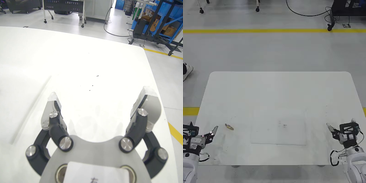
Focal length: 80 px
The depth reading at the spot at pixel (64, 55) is three hundred thirty-five millimetres.
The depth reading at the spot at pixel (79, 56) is three hundred forty millimetres.
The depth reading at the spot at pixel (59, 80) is two hundred sixty-seven millimetres.
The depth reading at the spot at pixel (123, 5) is three thousand three hundred seventy-seven millimetres.
